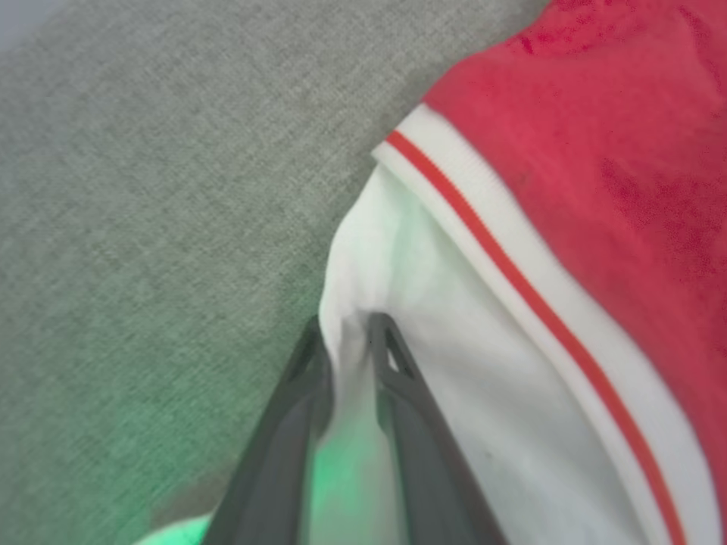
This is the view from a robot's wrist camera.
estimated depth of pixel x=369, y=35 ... 3.6 in
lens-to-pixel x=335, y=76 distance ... 3.5 in
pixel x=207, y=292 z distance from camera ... 3.2 in
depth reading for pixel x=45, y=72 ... 3.2 in
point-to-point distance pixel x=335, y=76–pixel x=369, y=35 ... 0.5 in
